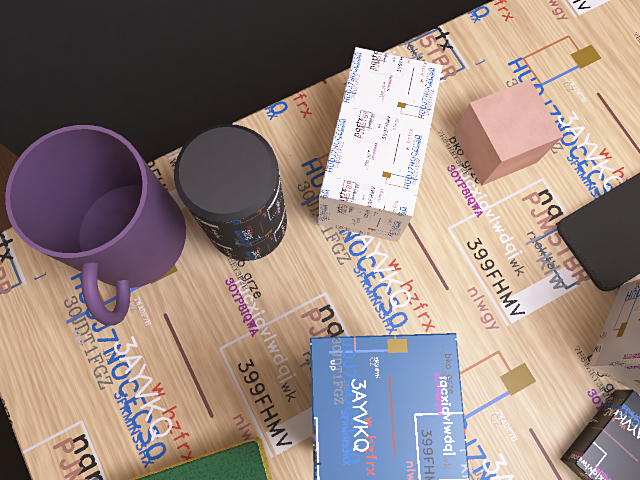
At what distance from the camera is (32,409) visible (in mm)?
429

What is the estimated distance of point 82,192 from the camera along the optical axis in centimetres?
44.2

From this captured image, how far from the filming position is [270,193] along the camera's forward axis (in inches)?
13.73

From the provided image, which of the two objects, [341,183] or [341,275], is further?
[341,275]

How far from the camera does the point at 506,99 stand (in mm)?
439

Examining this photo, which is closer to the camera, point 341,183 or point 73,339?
point 341,183

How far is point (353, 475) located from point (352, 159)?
8.86 inches

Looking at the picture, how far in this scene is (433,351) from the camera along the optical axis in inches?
10.17

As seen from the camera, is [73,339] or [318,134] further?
[318,134]

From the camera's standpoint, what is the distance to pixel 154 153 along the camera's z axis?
984 mm

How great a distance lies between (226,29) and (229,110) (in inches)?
8.40

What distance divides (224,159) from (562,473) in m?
0.34

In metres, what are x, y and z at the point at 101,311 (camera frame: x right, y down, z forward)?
(-0.143, 0.047, 0.366)

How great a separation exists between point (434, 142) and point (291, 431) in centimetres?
26.9

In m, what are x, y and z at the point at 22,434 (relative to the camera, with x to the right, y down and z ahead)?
(-0.226, 0.148, 0.424)

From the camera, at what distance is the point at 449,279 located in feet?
1.50

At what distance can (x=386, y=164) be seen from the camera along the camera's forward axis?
15.77 inches

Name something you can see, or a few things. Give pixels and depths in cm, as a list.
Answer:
- block [506, 132]: 43.1 cm
- box [387, 408]: 25.2 cm
